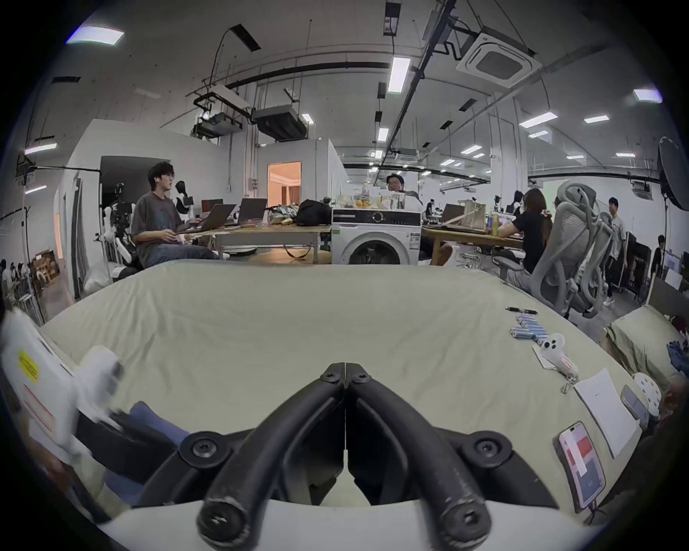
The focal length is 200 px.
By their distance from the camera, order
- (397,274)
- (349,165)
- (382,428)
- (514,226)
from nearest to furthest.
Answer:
1. (382,428)
2. (397,274)
3. (514,226)
4. (349,165)

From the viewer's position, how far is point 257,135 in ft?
16.66

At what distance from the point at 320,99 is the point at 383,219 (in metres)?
7.24

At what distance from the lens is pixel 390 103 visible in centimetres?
561.6

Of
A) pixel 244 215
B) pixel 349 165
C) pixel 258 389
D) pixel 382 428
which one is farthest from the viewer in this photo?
pixel 349 165

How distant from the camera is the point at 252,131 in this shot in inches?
188.40

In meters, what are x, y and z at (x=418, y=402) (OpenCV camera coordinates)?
(0.111, 0.190, 0.256)

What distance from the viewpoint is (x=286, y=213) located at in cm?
138.2

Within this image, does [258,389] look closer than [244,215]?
Yes

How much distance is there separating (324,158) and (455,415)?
650.9 cm

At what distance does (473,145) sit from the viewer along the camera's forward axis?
16.186ft

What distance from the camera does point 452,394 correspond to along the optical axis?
10.26 inches

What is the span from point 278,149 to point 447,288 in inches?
258.39

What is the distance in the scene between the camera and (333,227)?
1267 mm

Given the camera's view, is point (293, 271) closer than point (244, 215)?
Yes

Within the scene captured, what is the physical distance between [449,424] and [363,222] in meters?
1.17

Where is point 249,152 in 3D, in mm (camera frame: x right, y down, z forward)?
(-2851, -3715, 5019)

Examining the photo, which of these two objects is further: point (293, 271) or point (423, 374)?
point (293, 271)

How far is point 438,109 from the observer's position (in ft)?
17.77

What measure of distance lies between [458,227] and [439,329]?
101.6cm

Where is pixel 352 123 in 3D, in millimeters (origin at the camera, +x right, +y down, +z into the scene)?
(341, -6299, 6918)

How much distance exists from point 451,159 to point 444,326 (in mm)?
9027

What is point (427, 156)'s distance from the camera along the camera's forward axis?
7.33 m
